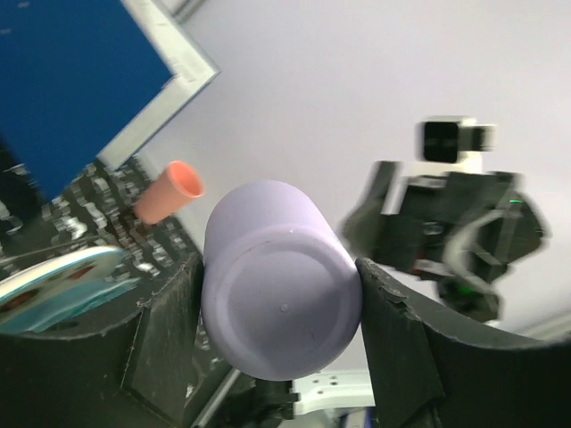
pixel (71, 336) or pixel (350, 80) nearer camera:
pixel (71, 336)
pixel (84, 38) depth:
18.8 in
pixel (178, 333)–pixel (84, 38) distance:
20.9 in
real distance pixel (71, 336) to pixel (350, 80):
30.8 in
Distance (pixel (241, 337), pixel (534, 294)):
33.5 in
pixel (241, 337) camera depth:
4.9 in
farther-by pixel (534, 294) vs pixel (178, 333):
25.6 in
